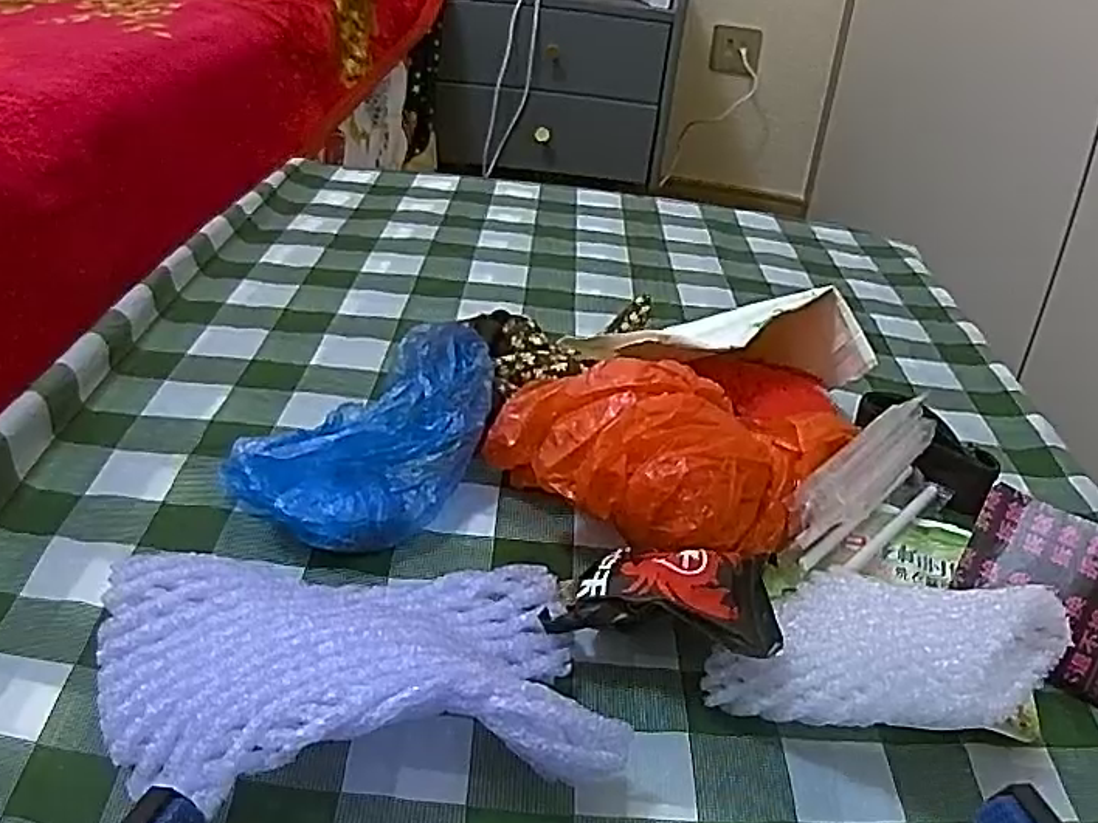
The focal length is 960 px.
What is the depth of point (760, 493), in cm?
31.3
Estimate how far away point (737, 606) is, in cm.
26.9
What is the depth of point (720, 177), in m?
1.656
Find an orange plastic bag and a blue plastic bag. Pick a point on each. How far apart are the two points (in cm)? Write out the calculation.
Orange plastic bag: at (650, 447), depth ≈ 29.2 cm
Blue plastic bag: at (357, 482), depth ≈ 30.7 cm
Gap across the image ≈ 9.6 cm
Depth gap = 30.7 − 29.2 = 1.5 cm
Distance = √(gap across the image² + depth gap²) = √(9.6² + 1.5²) = 9.7 cm
